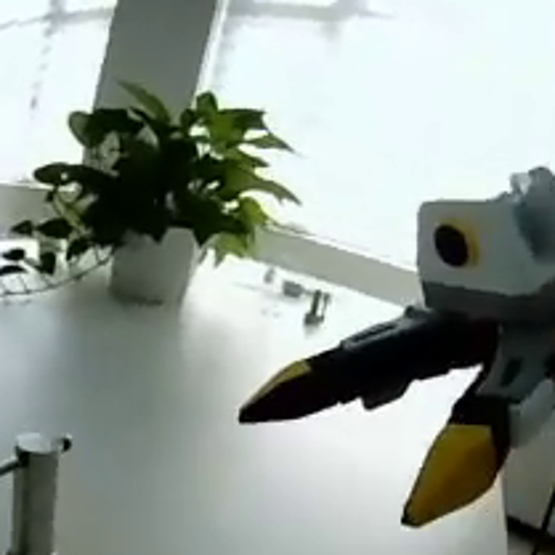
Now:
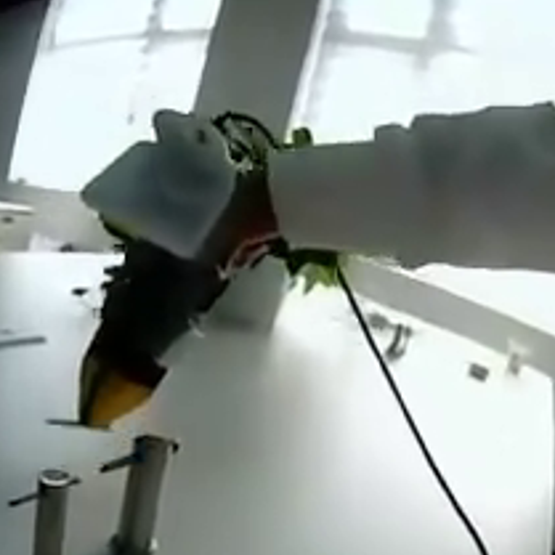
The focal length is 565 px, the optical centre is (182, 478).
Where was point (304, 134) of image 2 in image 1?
[208, 98]
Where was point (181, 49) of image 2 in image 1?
[84, 29]
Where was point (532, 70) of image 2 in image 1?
[446, 32]
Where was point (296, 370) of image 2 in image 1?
[210, 342]
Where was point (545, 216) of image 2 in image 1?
moved
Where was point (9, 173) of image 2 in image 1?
out of view
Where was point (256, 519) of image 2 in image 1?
[174, 513]
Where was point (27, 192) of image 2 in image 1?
out of view
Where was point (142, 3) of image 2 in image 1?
out of view
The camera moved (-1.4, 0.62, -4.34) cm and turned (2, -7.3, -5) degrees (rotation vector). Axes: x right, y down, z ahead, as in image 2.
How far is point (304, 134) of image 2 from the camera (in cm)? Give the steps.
Match in image 1: (208, 98)
Lens distortion: too large to triangulate
Depth ≈ 79.8 cm
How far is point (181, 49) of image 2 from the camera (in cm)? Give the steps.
Match in image 1: (84, 29)
Lens distortion: too large to triangulate
Depth ≈ 267.7 cm
